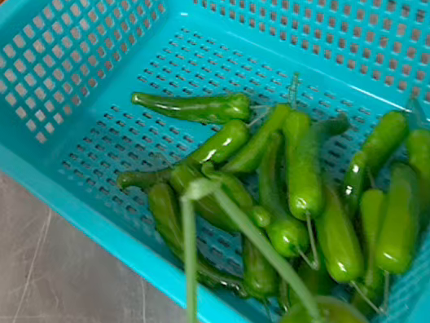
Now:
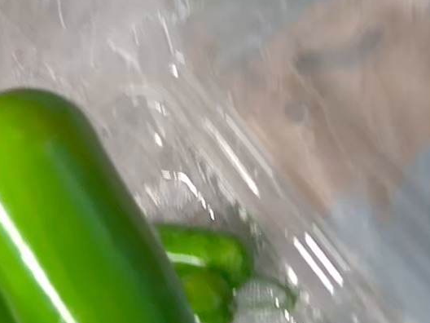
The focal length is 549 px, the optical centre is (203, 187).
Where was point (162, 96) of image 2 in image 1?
out of view
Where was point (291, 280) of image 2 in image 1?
out of view
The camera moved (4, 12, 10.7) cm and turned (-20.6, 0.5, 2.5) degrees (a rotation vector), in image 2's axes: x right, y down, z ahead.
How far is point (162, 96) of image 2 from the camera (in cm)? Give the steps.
In image 1: out of view, so can't triangulate
Estimated depth: about 23.6 cm
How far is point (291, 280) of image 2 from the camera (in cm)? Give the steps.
In image 1: out of view, so can't triangulate
Estimated depth: about 21.3 cm
